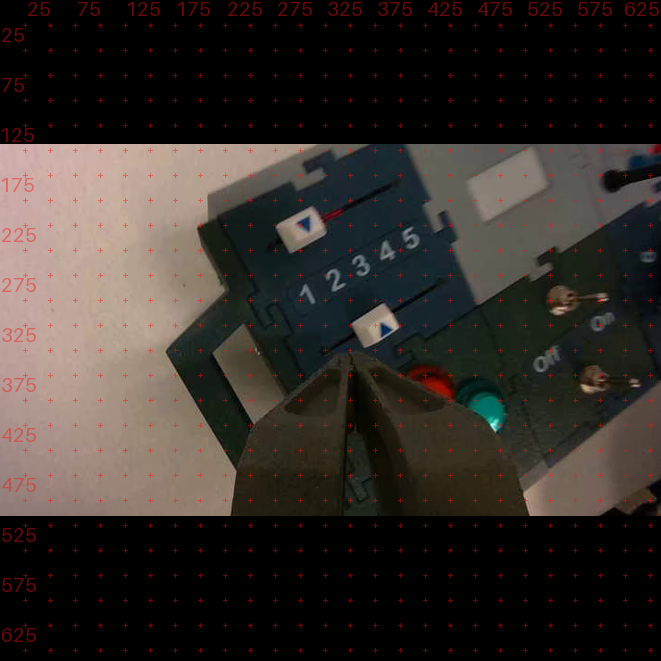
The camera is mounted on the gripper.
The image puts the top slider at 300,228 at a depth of 7 in.
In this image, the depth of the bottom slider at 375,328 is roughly 7 in.
